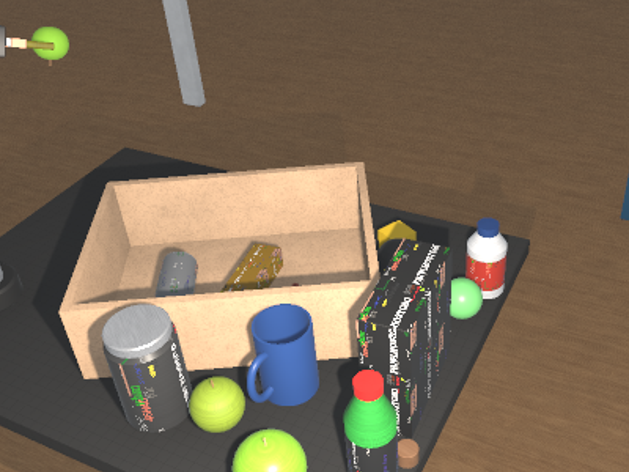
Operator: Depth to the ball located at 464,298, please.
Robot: 101.3 cm.
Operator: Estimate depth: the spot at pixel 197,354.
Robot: 100.0 cm.
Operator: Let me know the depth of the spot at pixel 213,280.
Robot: 116.0 cm.
